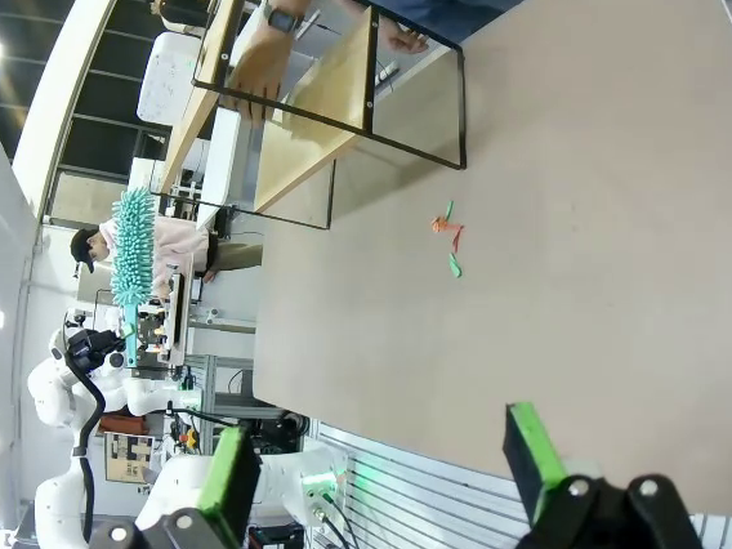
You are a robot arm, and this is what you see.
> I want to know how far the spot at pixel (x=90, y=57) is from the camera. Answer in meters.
It's roughly 4.873 meters from the lens.
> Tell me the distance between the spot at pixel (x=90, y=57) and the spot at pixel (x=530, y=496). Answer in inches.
roughly 263.0 inches
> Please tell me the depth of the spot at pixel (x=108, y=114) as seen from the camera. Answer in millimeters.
Its depth is about 5158 millimeters.
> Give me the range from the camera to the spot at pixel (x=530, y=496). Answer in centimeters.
10.8 centimeters, roughly.
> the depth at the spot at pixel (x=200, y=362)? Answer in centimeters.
Somewhere near 259.5 centimeters.
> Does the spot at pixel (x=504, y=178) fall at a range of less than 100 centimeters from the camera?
yes
